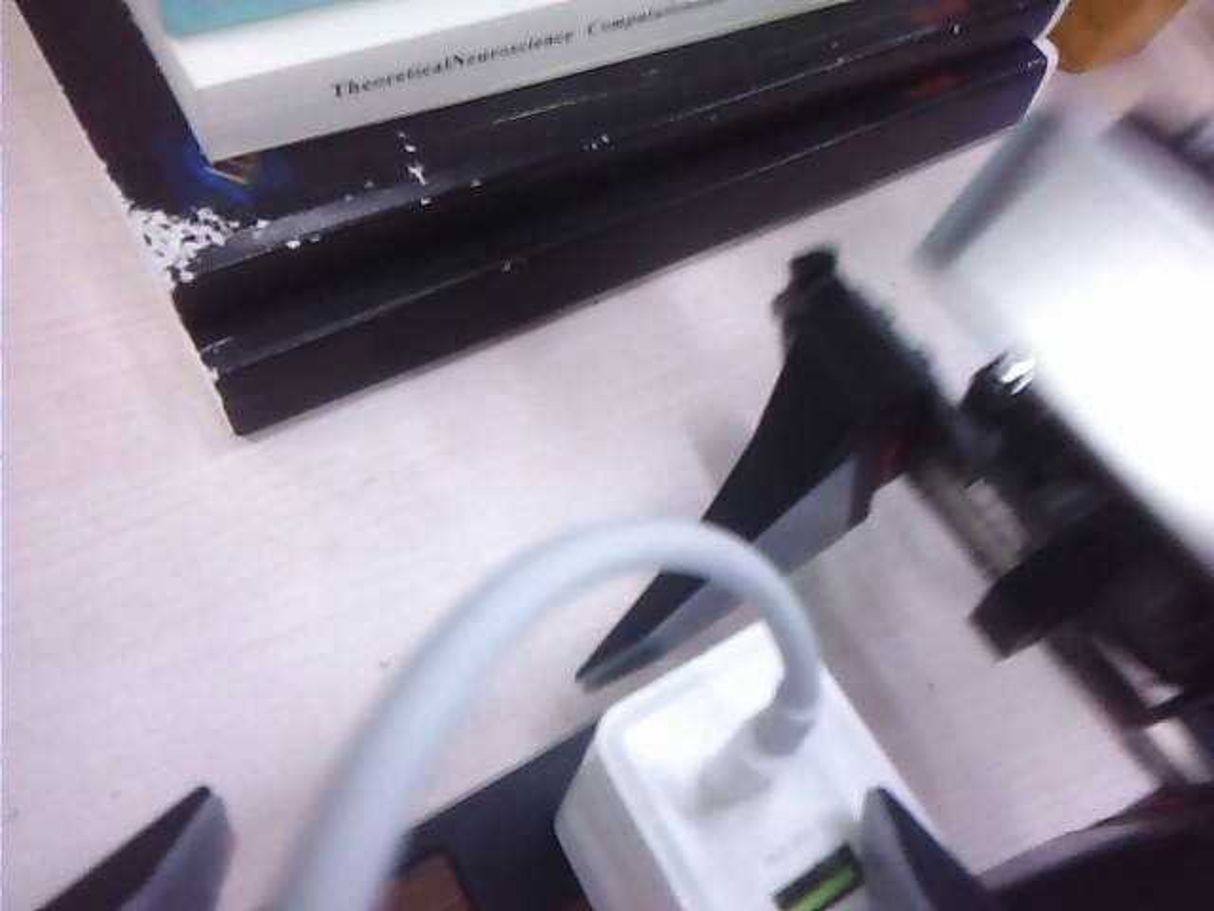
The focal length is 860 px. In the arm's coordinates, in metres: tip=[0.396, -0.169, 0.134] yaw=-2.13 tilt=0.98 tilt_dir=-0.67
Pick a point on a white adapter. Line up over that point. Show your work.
White adapter: at (651, 843)
Where the gripper would land: (500, 837)
Offset right in the image ≈ 0.015 m
Offset up in the image ≈ -0.003 m
Image right, in the arm's axes = (cos(yaw), sin(yaw)) = (cos(-2.13), sin(-2.13)) = (-0.531, -0.848)
Image up, in the arm's axes = (-sin(yaw), cos(yaw)) = (0.848, -0.531)
Move = offset right × image right + offset up × image up = 0.015 × (-0.531, -0.848) + (-0.003) × (0.848, -0.531) = (-0.011, -0.011) m
Target = tip + move = (0.396, -0.169) + (-0.011, -0.011) = (0.385, -0.180) m
Length of the move = √((-0.011)² + (-0.011)²) = 0.016 m
Already lined up (within 0.02 m)? 0.016 < 0.02, so yes
